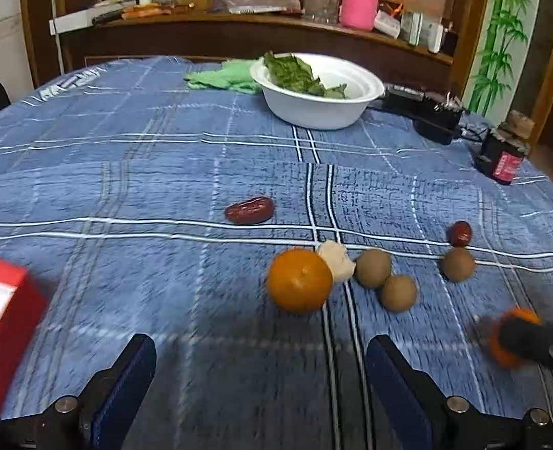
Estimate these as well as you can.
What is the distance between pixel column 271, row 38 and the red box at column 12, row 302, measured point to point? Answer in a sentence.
The red box at column 12, row 302 lies at a distance from pixel column 271, row 38 of about 70.8 cm.
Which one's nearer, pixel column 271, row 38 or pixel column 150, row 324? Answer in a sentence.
Weighing pixel column 271, row 38 against pixel column 150, row 324 for camera distance, the nearer is pixel column 150, row 324.
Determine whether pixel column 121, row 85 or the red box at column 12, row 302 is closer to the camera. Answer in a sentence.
Of the two, pixel column 121, row 85 and the red box at column 12, row 302, the one nearest the camera is the red box at column 12, row 302.
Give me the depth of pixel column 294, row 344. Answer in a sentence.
The range from the camera to pixel column 294, row 344 is 14.7 cm.
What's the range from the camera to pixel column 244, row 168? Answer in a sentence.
From the viewpoint of this photo, pixel column 244, row 168 is 23.2 cm away.
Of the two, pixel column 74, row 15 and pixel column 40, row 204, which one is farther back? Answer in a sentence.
Of pixel column 74, row 15 and pixel column 40, row 204, the more distant from the viewpoint is pixel column 74, row 15.
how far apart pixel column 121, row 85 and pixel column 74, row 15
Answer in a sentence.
The vector from pixel column 121, row 85 to pixel column 74, row 15 has a length of 62.0 cm.
